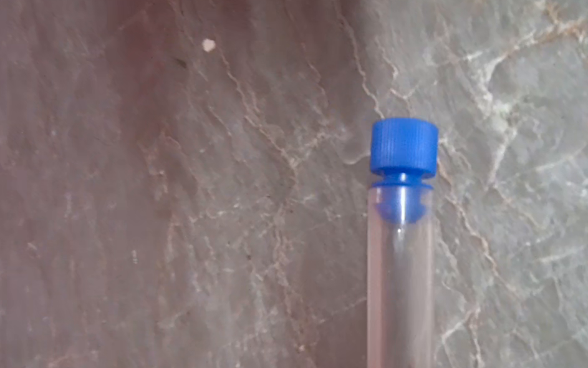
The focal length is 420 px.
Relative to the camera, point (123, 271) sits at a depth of 23 centimeters.
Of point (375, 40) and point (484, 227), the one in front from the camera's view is point (484, 227).
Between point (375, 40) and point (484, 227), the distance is 7 centimeters.
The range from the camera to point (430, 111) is 13 centimeters.
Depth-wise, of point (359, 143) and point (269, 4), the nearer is point (359, 143).
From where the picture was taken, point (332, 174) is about 15 centimeters away.
